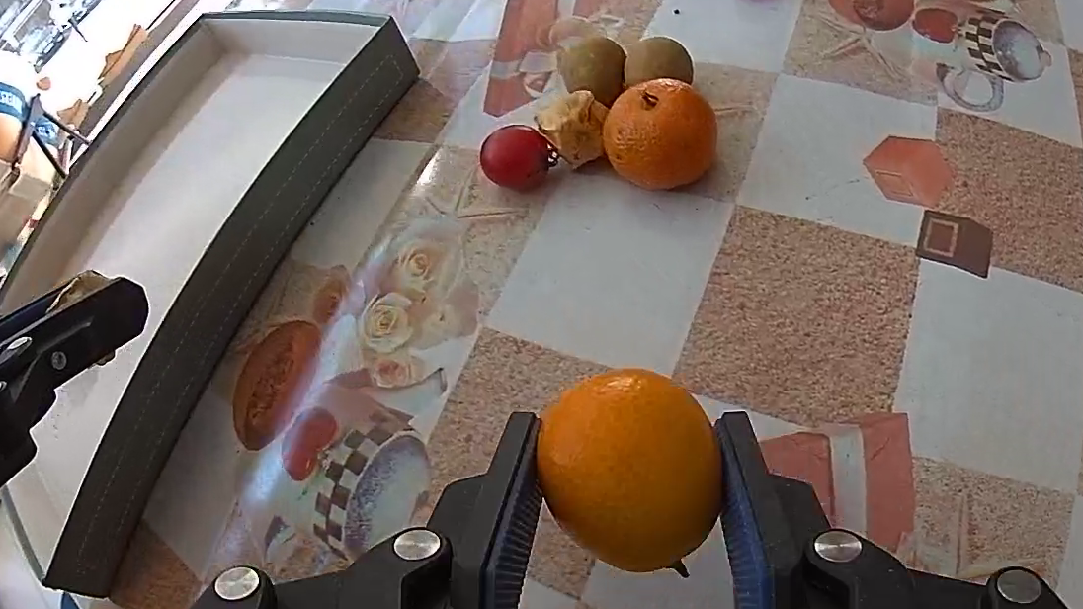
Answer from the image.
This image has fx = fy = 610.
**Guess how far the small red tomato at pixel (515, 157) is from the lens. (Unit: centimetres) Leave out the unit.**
20.4

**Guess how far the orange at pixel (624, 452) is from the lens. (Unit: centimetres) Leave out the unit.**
9.8

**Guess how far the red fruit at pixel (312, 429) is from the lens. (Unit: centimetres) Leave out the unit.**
18.4

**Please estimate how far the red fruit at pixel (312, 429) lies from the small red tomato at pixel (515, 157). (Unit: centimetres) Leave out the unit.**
11.8

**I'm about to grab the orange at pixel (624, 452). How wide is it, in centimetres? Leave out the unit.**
3.2

